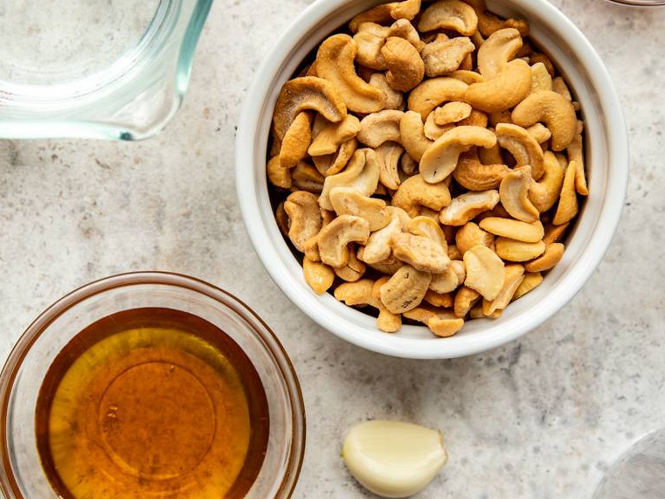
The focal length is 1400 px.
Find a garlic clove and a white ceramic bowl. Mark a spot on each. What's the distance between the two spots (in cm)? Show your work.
Garlic clove: at (393, 456), depth ≈ 39.3 cm
White ceramic bowl: at (595, 149), depth ≈ 36.9 cm
Offset across the image ≈ 9.9 cm
Depth offset = 39.3 - 36.9 = 2.4 cm
Straight-line distance = √(offset across the image² + depth offset²) = √(9.9² + 2.4²) = 10.2 cm
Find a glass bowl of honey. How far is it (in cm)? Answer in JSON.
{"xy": [148, 429], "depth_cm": 39.8}
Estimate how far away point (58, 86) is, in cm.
39.3
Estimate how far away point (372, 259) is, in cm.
36.2
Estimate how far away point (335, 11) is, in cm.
36.9
